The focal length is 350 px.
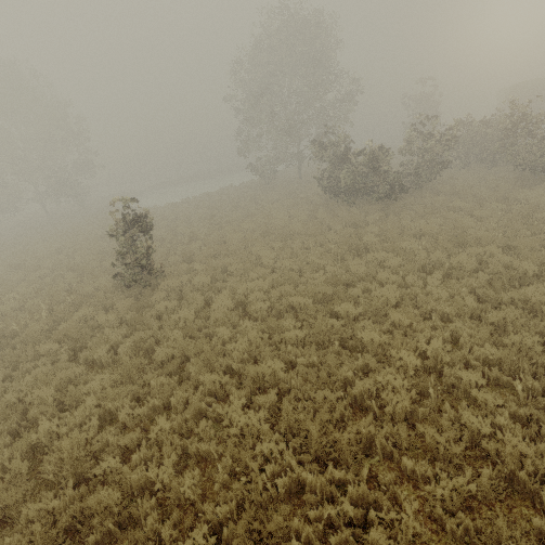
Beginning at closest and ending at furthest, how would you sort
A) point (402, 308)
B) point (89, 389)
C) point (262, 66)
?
point (89, 389)
point (402, 308)
point (262, 66)

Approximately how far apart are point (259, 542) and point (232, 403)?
2322 millimetres

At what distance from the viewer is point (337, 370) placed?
7.22m

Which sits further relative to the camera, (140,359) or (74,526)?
(140,359)

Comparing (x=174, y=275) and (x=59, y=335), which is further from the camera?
(x=174, y=275)

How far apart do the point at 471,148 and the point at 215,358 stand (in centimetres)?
2480

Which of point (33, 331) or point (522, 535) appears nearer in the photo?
point (522, 535)

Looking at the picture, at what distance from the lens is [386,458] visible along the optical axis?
18.0 feet

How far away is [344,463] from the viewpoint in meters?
5.41

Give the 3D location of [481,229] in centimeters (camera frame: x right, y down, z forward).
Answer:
(763, -164, 1323)

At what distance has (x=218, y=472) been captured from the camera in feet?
18.4

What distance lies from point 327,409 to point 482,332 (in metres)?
3.78

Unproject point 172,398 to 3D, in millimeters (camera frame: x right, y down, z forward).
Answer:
(-1965, 2432, 6804)

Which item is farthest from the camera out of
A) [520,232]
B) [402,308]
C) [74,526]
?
[520,232]

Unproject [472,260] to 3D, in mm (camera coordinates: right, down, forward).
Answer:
(5637, -374, 10245)

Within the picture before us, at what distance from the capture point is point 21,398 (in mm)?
7649

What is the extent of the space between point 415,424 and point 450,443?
2.16ft

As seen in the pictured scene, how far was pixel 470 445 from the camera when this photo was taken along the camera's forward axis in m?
5.49

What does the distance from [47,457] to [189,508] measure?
2.44 metres

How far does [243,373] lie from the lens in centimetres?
746
